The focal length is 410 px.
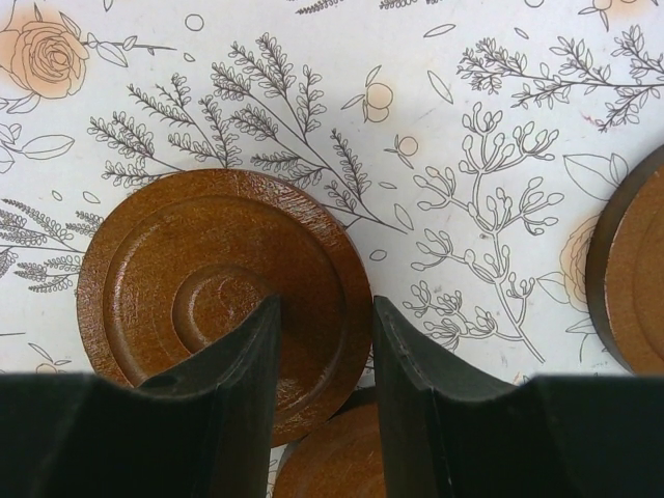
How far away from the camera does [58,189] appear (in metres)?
0.15

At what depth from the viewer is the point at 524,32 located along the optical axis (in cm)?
13.9

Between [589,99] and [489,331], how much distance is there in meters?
0.09

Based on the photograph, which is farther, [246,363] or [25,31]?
[25,31]

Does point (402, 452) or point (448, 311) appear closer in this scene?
point (402, 452)

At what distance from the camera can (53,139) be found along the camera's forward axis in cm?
14.9

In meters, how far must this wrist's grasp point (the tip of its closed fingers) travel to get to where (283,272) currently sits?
0.02

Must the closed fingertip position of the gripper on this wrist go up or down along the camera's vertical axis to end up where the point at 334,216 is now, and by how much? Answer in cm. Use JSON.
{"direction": "up", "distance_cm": 3.3}

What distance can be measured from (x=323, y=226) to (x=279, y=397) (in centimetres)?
6.7

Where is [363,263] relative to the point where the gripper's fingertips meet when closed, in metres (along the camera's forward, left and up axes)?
(0.006, -0.013, 0.015)

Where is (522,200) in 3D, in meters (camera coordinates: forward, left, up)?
(0.150, -0.070, 0.019)

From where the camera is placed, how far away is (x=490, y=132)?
0.14m

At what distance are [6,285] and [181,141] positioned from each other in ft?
0.30

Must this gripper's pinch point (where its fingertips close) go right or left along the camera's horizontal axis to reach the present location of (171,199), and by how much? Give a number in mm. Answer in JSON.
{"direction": "left", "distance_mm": 54}

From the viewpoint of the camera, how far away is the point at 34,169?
0.15 metres

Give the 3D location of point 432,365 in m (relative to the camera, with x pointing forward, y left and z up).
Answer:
(0.084, -0.021, -0.023)

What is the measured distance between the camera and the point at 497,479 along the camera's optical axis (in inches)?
1.77

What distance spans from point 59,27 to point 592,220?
205mm

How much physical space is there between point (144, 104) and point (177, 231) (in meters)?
0.05

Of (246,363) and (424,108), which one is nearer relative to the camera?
(246,363)

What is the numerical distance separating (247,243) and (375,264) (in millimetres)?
48

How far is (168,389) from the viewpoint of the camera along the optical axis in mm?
67

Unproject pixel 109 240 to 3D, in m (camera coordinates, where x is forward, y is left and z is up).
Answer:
(0.143, 0.079, 0.005)

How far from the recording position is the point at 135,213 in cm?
14.1

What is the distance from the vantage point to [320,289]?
0.15 m
